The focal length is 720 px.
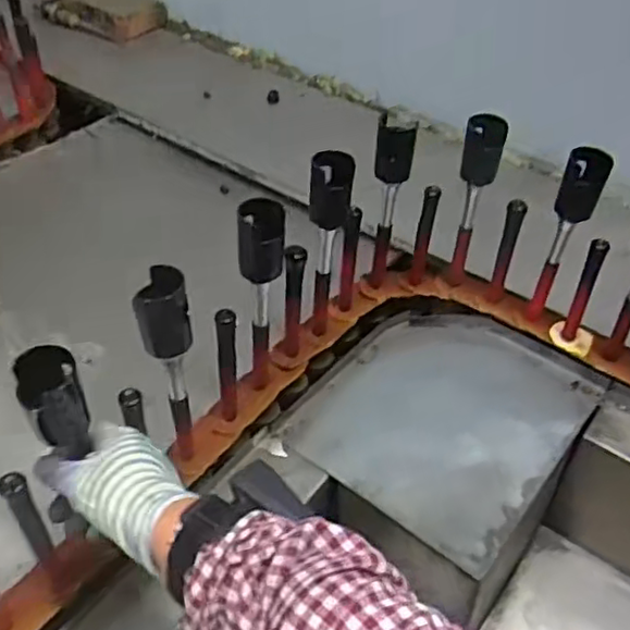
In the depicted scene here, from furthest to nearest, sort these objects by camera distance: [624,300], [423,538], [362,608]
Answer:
[624,300]
[423,538]
[362,608]

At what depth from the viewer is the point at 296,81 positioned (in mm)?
1326

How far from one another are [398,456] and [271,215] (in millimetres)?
293

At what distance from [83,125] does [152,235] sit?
30.3 centimetres

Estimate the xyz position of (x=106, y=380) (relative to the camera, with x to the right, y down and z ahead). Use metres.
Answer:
(-0.237, 0.074, 0.823)

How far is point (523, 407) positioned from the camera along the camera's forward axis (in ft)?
2.547

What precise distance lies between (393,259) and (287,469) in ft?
1.119

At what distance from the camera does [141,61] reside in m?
1.349

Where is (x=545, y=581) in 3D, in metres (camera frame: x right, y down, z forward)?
(0.263, 0.304, 0.819)

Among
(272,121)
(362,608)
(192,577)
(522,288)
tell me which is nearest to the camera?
(362,608)

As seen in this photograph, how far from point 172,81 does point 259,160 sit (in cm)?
33.6

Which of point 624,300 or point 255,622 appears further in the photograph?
point 624,300

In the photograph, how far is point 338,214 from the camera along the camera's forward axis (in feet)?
2.362

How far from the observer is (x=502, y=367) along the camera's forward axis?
2.642 ft

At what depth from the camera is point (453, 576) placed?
666mm

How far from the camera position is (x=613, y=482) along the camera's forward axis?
2.583 feet

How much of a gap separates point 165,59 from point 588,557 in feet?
3.619

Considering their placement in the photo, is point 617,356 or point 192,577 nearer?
point 192,577

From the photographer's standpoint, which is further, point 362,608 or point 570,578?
point 570,578

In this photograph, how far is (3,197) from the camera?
3.526 ft

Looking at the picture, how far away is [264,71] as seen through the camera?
1.342 m

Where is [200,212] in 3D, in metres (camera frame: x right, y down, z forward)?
(-0.166, -0.149, 1.051)

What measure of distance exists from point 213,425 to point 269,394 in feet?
0.235
